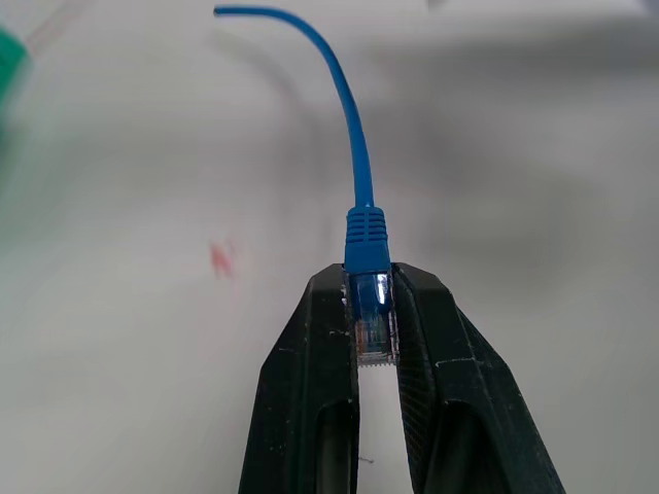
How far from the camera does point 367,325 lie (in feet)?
0.284

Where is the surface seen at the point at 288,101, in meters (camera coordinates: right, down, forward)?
(-0.018, -0.066, 0.182)

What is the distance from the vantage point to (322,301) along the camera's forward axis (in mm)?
77

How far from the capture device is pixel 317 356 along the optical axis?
6.5cm

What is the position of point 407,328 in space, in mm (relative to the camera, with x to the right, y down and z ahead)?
(15, 15, 77)

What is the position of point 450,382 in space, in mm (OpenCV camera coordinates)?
(18, 20, 61)

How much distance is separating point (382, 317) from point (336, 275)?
0.013 m

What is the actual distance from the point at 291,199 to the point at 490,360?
10.5cm

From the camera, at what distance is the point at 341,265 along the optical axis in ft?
0.309

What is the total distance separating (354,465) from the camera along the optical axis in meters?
0.066

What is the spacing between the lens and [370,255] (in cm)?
9.4

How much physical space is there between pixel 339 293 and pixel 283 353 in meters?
0.017

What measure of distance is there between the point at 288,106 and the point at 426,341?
0.466 ft

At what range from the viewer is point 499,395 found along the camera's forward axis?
6.1cm

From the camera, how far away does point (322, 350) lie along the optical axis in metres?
0.066

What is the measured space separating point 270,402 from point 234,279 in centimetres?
8.4

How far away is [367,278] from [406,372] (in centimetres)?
2.2

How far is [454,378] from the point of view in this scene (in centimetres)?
6.2
